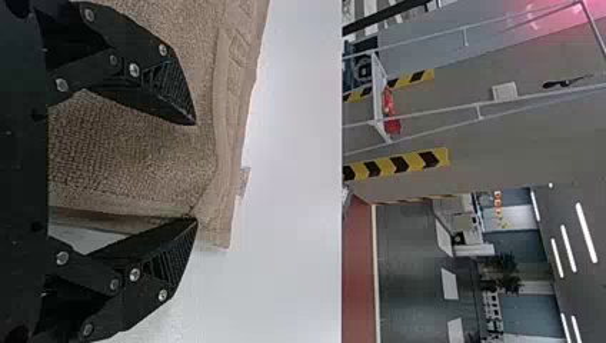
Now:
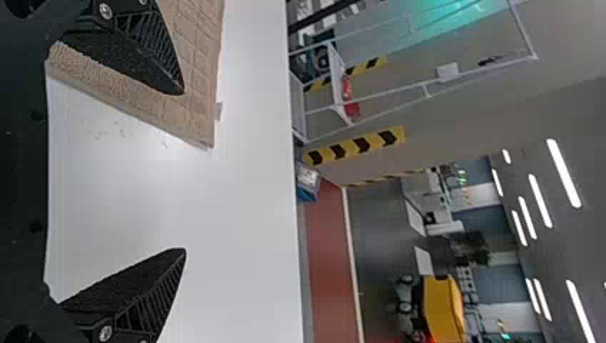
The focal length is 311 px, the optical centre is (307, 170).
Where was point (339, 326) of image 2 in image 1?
out of view
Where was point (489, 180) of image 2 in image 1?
[526, 203]
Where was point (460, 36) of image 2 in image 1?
[522, 53]
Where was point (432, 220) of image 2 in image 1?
[461, 241]
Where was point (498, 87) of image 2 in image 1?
[565, 114]
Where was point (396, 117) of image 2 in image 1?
[441, 138]
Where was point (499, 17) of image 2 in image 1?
[572, 34]
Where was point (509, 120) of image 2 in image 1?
[574, 152]
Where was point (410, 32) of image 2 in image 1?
[464, 45]
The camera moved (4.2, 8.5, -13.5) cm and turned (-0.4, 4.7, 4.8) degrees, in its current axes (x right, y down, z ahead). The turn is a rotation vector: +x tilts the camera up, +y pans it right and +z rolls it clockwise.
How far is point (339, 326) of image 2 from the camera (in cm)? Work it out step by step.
In image 1: out of view, so can't triangulate
Depth ≈ 239.9 cm
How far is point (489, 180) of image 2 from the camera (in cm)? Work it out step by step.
In image 1: (526, 203)
Lens distortion: small
Without the rotation = (526, 203) rotated by (0.4, -4.7, -4.8) degrees = (492, 183)
Parallax in x = 492 - 489 = 3 px, too small to triangulate
Depth ≈ 1093.0 cm
